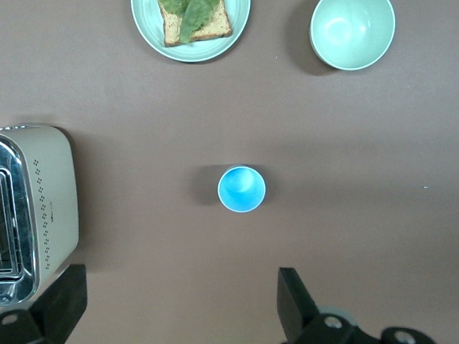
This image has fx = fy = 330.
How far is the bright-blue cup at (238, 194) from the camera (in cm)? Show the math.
Actual size: about 8.4 cm
Edges: (231, 210), (251, 168)
Size in pixels = sqrt((251 - 231)^2 + (210 - 168)^2) = 47 px
Depth = focal length * actual size / size in pixels = 330 * 8.4 / 47 = 59.0 cm
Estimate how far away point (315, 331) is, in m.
0.103
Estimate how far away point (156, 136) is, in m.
0.598
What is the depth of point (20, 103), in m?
0.587
